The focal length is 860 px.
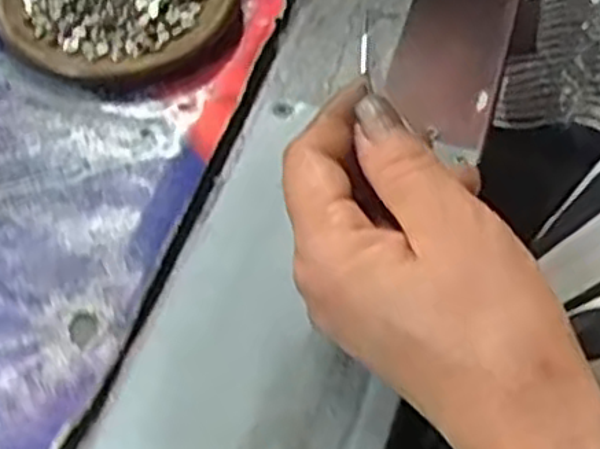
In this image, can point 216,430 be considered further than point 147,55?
No

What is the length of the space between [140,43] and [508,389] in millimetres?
242

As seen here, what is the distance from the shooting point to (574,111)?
1.069 meters

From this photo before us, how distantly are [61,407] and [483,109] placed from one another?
8.75 inches

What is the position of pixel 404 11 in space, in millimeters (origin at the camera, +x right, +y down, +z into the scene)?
(51, -105, 430)

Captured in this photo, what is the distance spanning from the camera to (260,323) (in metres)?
0.320

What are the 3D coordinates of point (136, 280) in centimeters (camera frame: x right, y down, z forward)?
(-6.4, 2.2, 33.1)

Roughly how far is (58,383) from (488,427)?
15.7 centimetres

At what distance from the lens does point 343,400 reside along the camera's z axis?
0.303 meters

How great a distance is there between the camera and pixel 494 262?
24.1 cm

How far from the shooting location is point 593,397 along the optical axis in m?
0.228

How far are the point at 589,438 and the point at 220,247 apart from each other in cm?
16.3

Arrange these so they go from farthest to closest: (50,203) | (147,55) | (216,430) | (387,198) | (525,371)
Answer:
(147,55)
(50,203)
(216,430)
(387,198)
(525,371)

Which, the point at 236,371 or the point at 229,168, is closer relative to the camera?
the point at 236,371

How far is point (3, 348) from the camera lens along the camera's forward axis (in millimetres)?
315

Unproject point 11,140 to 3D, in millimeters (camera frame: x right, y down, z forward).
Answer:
(-126, -37, 368)

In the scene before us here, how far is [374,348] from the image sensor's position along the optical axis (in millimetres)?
244

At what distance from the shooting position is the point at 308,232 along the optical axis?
25.7 centimetres

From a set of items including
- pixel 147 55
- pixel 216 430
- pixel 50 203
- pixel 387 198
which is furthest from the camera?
pixel 147 55

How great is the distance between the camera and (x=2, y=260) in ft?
1.101

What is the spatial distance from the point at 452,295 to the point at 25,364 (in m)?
0.163

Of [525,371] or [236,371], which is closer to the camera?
[525,371]

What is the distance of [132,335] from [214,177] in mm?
79
